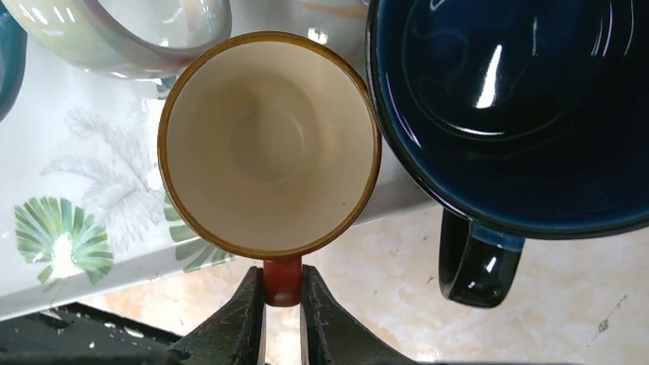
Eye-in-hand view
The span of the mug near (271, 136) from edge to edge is 6 centimeters.
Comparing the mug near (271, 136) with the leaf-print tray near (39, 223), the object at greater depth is the leaf-print tray.
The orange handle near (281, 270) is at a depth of 13 centimeters.
